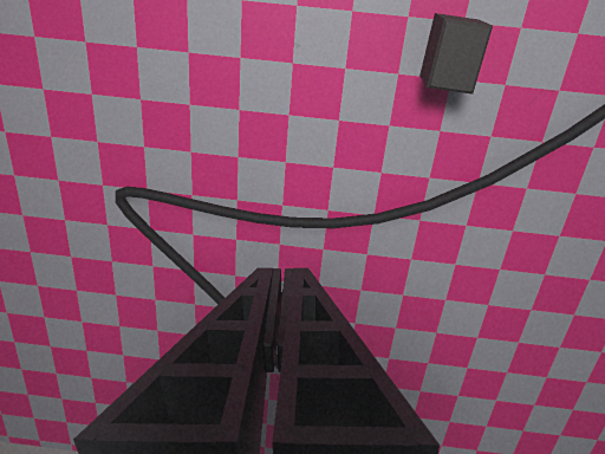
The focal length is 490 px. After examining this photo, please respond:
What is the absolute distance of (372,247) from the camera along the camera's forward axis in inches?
10.69

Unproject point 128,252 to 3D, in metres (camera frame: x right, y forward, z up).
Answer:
(-0.101, 0.286, -0.015)

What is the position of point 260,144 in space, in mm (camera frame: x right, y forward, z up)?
(-21, 249, 41)

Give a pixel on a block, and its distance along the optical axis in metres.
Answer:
(455, 52), 0.197 metres

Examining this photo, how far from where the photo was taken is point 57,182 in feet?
0.879

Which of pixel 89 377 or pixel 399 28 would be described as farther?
pixel 89 377

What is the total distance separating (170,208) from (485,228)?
170 millimetres

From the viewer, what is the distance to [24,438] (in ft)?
1.228

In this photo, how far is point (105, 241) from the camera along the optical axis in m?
0.284

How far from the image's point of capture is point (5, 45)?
9.26 inches

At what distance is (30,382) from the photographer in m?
0.345

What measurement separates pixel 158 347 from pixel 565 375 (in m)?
0.256

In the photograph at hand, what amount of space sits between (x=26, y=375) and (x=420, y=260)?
0.914 feet

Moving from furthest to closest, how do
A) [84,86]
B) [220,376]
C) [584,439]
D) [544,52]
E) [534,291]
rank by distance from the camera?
[584,439], [534,291], [84,86], [544,52], [220,376]

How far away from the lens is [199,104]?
24.1cm

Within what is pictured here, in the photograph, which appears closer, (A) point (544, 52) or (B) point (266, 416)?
(A) point (544, 52)

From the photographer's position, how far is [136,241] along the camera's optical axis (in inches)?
11.10

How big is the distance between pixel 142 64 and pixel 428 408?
0.270m
